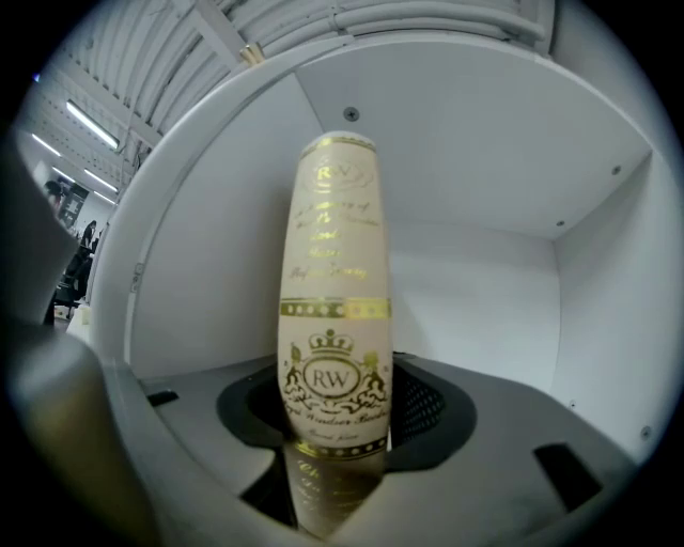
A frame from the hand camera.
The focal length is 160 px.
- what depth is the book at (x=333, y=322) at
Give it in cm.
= 6.0
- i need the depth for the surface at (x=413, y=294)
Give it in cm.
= 23.5
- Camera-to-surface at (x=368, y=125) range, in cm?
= 12.8
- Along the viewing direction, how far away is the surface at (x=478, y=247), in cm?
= 21.8
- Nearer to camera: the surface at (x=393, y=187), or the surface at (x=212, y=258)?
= surface at (x=212, y=258)
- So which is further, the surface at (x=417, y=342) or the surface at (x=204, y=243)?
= surface at (x=417, y=342)
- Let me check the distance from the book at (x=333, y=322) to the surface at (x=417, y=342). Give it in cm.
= 21.2
